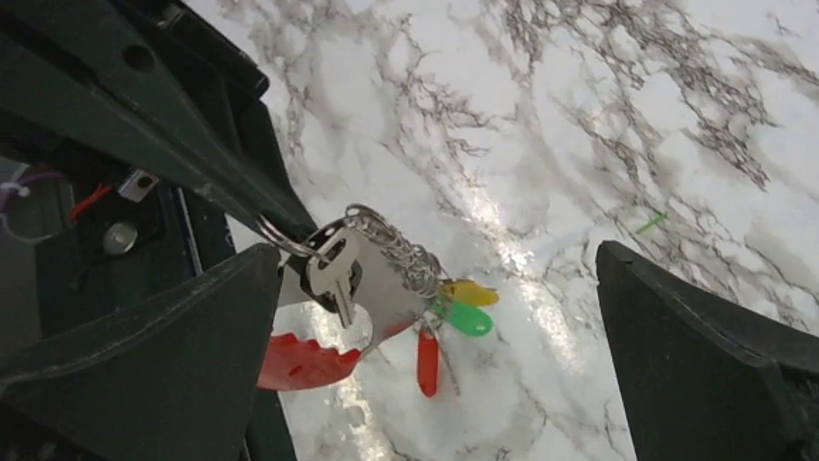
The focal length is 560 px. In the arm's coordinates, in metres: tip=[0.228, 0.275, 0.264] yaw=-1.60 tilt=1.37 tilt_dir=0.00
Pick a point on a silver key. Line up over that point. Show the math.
Silver key: at (329, 277)
Going straight down, the gripper lands at: (499, 391)
Offset right in the picture ≈ -0.045 m
Offset up in the picture ≈ 0.011 m
Picture right, in the arm's axes = (cos(yaw), sin(yaw)) = (cos(-1.60), sin(-1.60)) = (-0.029, -1.000)
Picture up, in the arm's axes = (-sin(yaw), cos(yaw)) = (1.000, -0.029)
Move = offset right · picture right + offset up · picture up = -0.045 · (-0.029, -1.000) + 0.011 · (1.000, -0.029) = (0.012, 0.045) m
Target = tip + move = (0.228, 0.275) + (0.012, 0.045) = (0.240, 0.320) m
Distance to move = √(0.012² + 0.045²) = 0.047 m
Lined up already (within 0.02 m)? 0.047 ≥ 0.02, so no
